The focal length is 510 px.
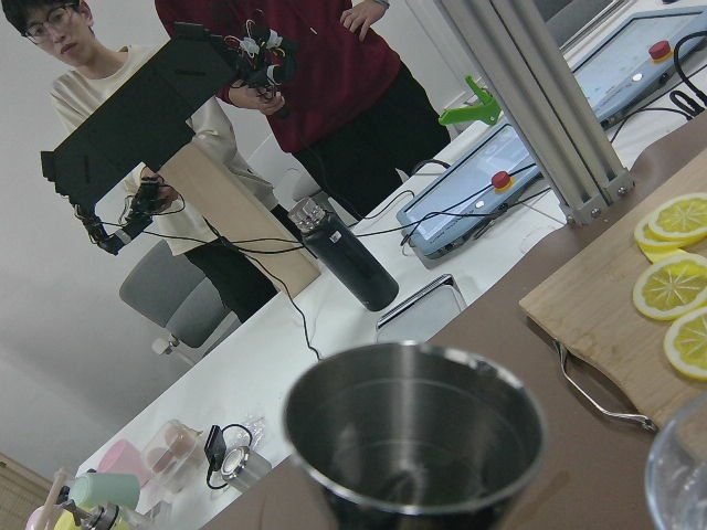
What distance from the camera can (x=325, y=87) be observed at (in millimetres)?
1338

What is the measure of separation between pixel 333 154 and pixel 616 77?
0.76 meters

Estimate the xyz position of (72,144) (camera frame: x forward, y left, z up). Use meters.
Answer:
(0.955, 0.525, 0.231)

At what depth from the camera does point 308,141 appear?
1.40 m

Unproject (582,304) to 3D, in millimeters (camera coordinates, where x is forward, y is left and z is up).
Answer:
(433, -193, -31)

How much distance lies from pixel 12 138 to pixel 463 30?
221.7 centimetres

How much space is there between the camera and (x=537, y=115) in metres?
0.47

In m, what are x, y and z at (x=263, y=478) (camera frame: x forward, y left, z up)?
(0.582, 0.103, -0.239)

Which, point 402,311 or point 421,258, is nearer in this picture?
point 402,311

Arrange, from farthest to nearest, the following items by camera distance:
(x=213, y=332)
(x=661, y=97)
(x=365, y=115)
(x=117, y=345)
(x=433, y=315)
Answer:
(x=117, y=345), (x=213, y=332), (x=365, y=115), (x=661, y=97), (x=433, y=315)

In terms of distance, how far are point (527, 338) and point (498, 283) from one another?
3.65 inches

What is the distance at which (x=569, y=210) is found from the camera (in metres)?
0.52

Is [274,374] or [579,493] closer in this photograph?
[579,493]

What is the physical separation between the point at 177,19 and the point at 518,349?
4.178 ft

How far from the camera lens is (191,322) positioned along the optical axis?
217.1 cm

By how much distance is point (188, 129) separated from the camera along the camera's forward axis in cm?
101.8

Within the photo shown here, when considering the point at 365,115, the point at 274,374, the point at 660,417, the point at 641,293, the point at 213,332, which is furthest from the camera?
the point at 213,332

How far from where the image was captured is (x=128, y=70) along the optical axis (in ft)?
4.57

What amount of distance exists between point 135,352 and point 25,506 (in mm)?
892

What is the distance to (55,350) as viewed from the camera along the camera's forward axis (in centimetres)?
237.5

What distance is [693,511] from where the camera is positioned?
12.8 centimetres

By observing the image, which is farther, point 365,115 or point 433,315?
point 365,115

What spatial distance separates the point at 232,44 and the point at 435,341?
29.87 inches
